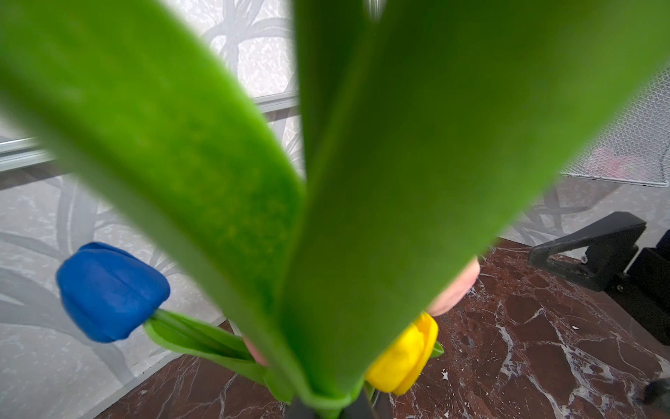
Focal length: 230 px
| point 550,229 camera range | 0.586 meters |
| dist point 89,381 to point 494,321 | 0.723 meters |
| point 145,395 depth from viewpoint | 0.405 meters |
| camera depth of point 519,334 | 0.402 meters |
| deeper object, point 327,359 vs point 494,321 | Point 494,321 |
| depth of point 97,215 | 0.373 meters |
